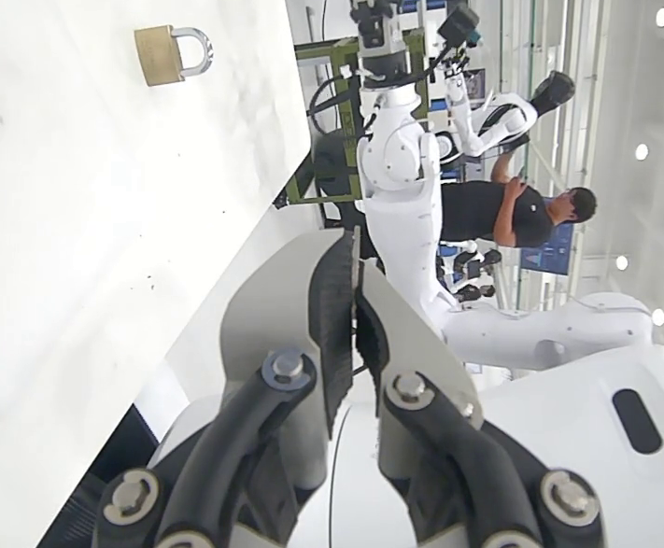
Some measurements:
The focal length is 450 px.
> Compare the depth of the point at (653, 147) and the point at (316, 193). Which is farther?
the point at (653, 147)
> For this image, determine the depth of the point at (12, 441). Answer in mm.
262 millimeters
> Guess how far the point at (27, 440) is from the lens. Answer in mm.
272 millimeters
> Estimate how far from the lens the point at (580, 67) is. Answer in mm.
5145 millimeters
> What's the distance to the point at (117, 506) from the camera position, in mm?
73 millimeters
